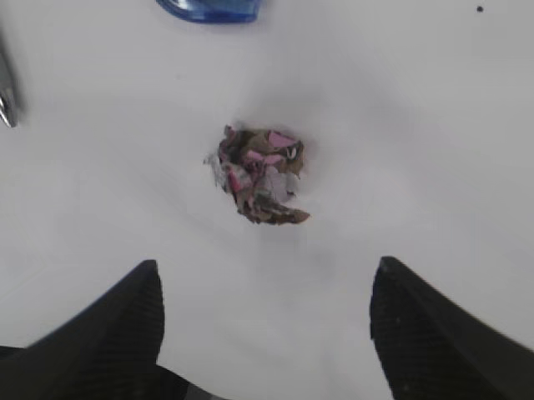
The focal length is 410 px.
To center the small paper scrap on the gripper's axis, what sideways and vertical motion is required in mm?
left: 4, then up: 14

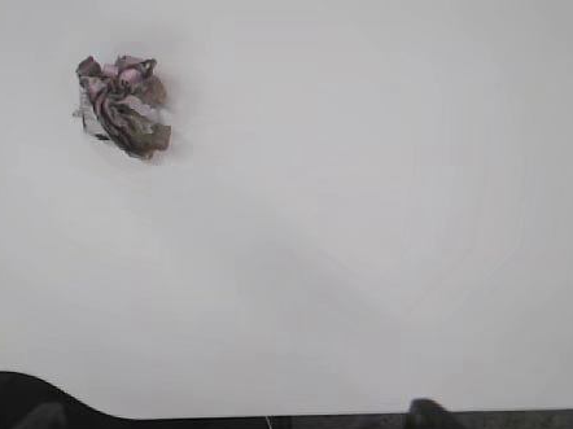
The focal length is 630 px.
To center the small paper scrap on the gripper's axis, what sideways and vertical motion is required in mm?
left: 42, then up: 36

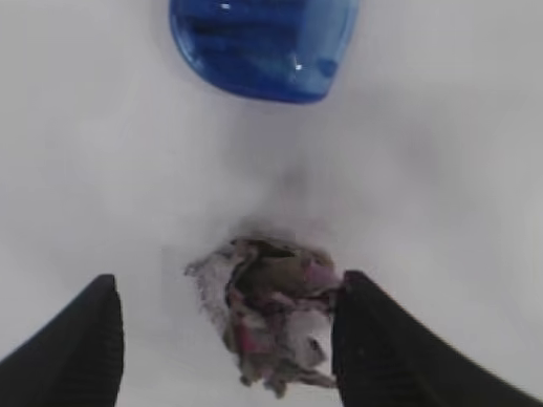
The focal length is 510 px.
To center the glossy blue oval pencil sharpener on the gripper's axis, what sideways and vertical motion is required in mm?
right: 9, then up: 60

